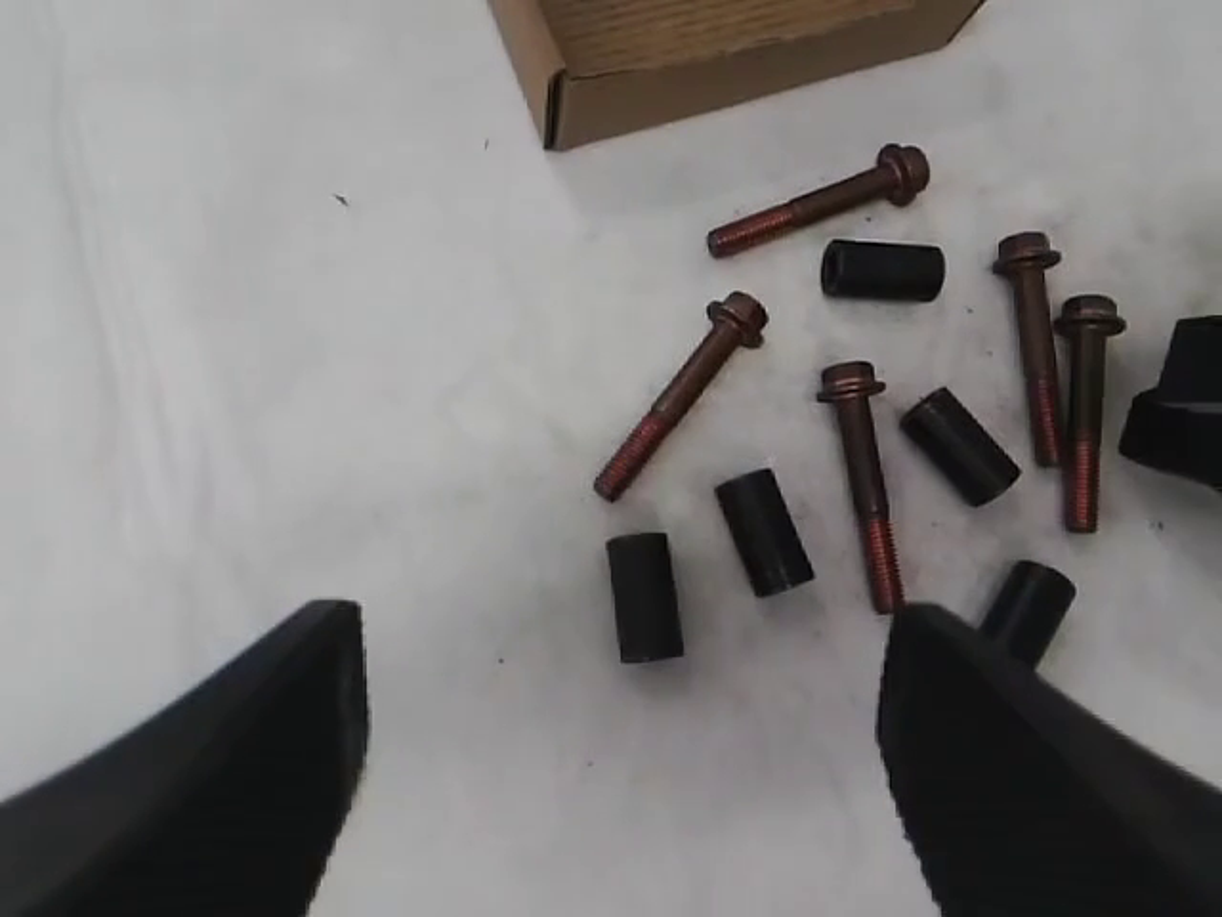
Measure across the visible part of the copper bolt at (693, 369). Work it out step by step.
True size ≈ 6.6 cm
Endpoints: (605, 466), (756, 302)
Size in pixels = sqrt((756 - 605)^2 + (466 - 302)^2) = 223 px
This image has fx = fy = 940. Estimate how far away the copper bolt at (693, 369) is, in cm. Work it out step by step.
Depth = focal length * true size / size in pixels = 940 * 6.6 / 223 = 27.8 cm
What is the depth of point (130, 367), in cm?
26.3
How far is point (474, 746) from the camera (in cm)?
25.2
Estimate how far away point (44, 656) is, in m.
0.24
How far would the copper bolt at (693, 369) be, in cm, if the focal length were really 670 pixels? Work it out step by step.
Depth = focal length * true size / size in pixels = 670 * 6.6 / 223 = 19.8 cm
